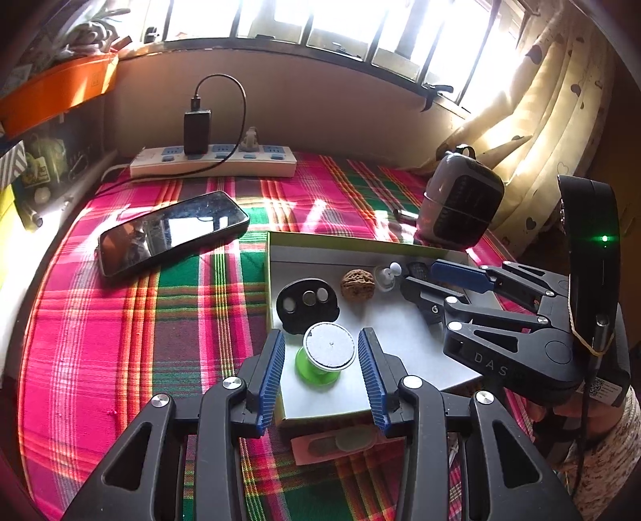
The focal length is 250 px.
Prompt: What's the distance between the black phone at (161, 236) and the white power strip at (270, 161)? Tell me briefly.
Response: Best guess: 197 millimetres.

Prompt: Set the gripper width for the walnut at (357, 284): how wide is it? Answer in a sentence.
Response: My estimate is 29 millimetres.

Prompt: Which would the camera see as farther away: the white power strip at (270, 161) or the walnut at (357, 284)? Answer in a sentence.
Response: The white power strip sits farther back.

